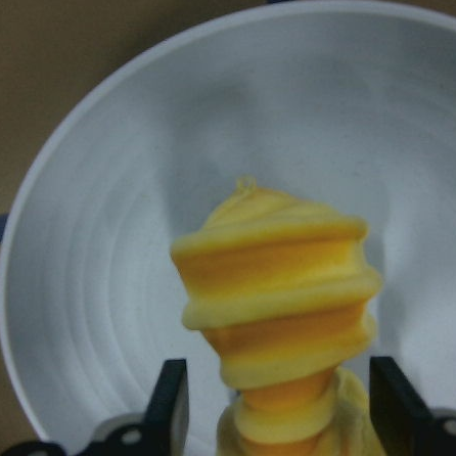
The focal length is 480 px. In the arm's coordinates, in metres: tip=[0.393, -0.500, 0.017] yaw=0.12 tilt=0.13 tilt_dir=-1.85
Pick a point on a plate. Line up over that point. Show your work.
Plate: pixel (98, 273)
Where the gripper would land: (277, 381)
Error right in the image ≈ -0.063 m
Error up in the image ≈ 0.034 m
Image right, in the arm's axes = (cos(yaw), sin(yaw)) = (cos(0.12), sin(0.12)) = (0.993, 0.120)
Image up, in the arm's axes = (-sin(yaw), cos(yaw)) = (-0.120, 0.993)
Move = error right · image right + error up · image up = -0.063 · (0.993, 0.120) + 0.034 · (-0.120, 0.993) = (-0.067, 0.026) m
New position = tip + move = (0.393, -0.500) + (-0.067, 0.026) = (0.326, -0.474) m
Distance to move = √((-0.067)² + 0.026²) = 0.072 m
Lined up before moving (within 0.02 m)? 0.072 ≥ 0.02, so no
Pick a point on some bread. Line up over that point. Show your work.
Bread: pixel (271, 283)
Where the gripper would land: (277, 381)
Error right in the image ≈ -0.002 m
Error up in the image ≈ 0.046 m
Image right, in the arm's axes = (cos(yaw), sin(yaw)) = (cos(0.12), sin(0.12)) = (0.993, 0.120)
Image up, in the arm's axes = (-sin(yaw), cos(yaw)) = (-0.120, 0.993)
Move = error right · image right + error up · image up = -0.002 · (0.993, 0.120) + 0.046 · (-0.120, 0.993) = (-0.008, 0.045) m
New position = tip + move = (0.393, -0.500) + (-0.008, 0.045) = (0.385, -0.455) m
Distance to move = √((-0.008)² + 0.045²) = 0.046 m
Lined up before moving (within 0.02 m)? 0.046 ≥ 0.02, so no
